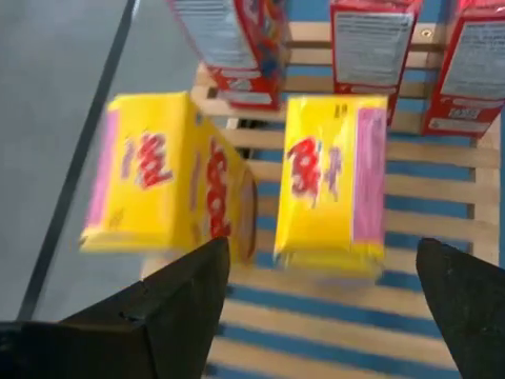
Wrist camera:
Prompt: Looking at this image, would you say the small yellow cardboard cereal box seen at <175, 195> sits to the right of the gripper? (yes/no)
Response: no

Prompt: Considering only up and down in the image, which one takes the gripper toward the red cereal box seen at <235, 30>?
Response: up

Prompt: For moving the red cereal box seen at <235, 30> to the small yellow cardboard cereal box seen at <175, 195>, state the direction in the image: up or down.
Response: down

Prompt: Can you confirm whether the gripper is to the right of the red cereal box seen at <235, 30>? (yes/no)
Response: yes

